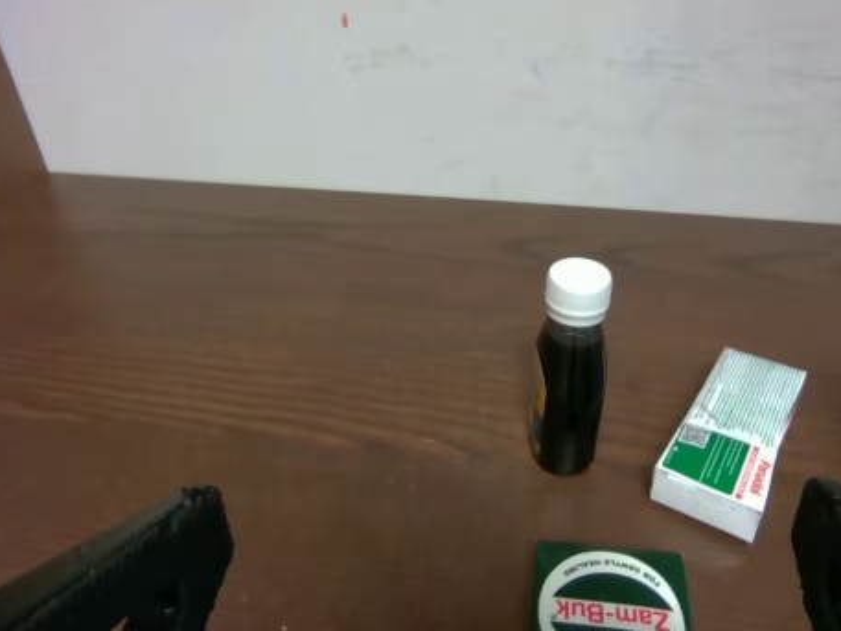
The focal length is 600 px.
* **TCP move to the green Zam-Buk box seen at [606, 587] (L/R, U/D, F/B):** Right 4.4 cm, down 13.3 cm, forward 9.1 cm
* **the white cap seen at [576, 278] fingertip range:** 18.0 cm
* **the white-and-green box seen at [716, 466] left/right of gripper:** Right
